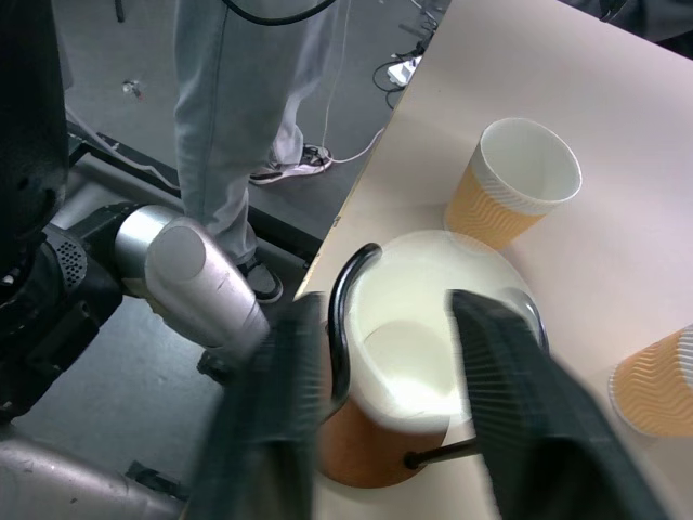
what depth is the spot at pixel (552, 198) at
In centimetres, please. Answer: Approximately 28.7 centimetres
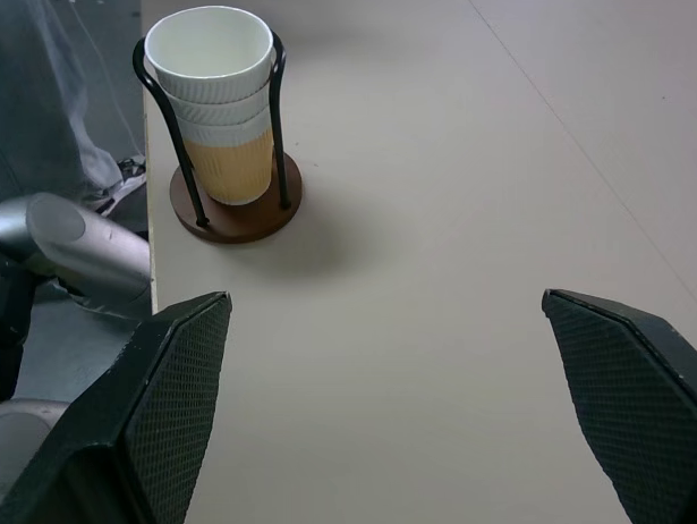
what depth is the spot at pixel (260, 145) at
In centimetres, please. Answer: Approximately 30.3 centimetres
